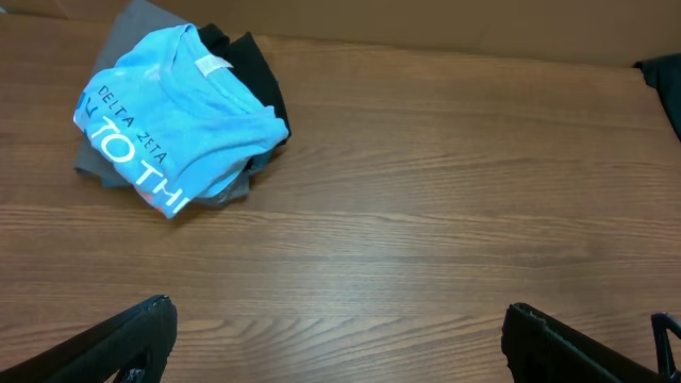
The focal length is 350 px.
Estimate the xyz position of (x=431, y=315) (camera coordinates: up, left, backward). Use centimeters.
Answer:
(-18.6, -13.6, -52.3)

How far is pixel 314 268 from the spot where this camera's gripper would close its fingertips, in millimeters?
439

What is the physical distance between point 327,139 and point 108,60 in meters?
0.35

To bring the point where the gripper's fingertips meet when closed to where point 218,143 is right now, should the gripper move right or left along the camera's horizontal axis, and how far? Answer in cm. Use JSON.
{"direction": "left", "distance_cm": 15.5}

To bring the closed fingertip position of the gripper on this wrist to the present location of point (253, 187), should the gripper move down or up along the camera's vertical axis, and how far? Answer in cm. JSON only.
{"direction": "up", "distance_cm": 4.1}

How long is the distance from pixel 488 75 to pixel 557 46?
17.6 cm

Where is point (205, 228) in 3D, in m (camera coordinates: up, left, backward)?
(-0.054, 0.207, -0.525)

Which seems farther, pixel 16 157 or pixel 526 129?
pixel 526 129

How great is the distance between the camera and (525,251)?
58.7 centimetres

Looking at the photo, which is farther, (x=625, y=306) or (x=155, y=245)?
(x=625, y=306)

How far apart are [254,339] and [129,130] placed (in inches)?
12.72

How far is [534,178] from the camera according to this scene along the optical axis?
65.0 cm

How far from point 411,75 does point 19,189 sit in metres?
0.69

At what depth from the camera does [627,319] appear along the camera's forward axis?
0.56 metres

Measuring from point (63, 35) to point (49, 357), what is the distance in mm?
789

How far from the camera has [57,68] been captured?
1.951 feet

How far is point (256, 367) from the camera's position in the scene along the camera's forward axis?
462 mm

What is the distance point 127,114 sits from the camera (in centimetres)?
44.1

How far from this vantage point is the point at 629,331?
558 millimetres

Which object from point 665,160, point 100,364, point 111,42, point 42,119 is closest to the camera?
point 100,364

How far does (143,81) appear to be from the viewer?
451 mm

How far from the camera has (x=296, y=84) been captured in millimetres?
655

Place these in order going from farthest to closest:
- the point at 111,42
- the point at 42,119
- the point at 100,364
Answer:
the point at 42,119
the point at 111,42
the point at 100,364

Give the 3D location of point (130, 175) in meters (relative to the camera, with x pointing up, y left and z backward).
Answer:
(0.022, 0.266, -0.431)

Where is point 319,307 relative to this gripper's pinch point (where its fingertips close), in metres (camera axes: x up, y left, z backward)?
(-0.135, 0.032, -0.409)

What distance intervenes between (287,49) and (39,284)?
1.821ft

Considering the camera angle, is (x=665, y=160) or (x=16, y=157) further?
(x=665, y=160)
